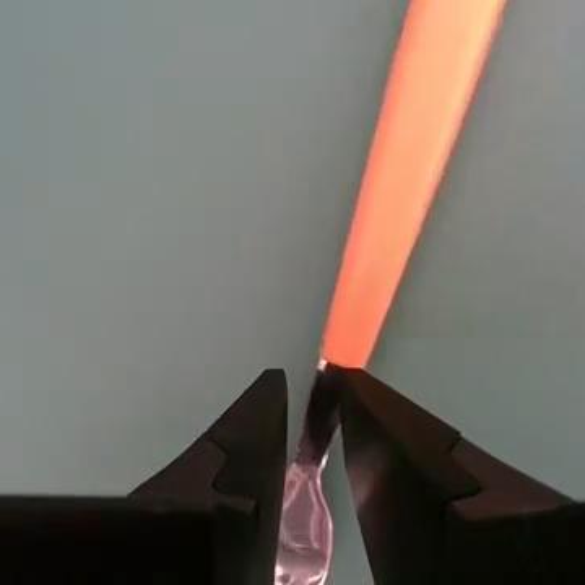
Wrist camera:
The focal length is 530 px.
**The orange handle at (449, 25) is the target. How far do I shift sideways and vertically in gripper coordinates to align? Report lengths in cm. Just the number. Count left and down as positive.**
(-3.0, -7.2)

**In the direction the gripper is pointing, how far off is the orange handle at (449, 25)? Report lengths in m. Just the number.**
0.027

